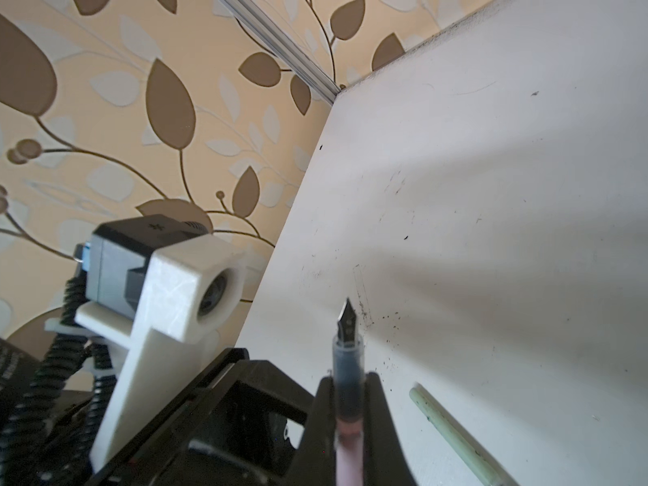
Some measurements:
The distance between the lens and point (518,189) is 0.234 m.
The direct distance between point (587,120) and point (628,89) works out to 0.031 m.
Given point (467,422) and point (642,456), the farther one from the lens is point (467,422).
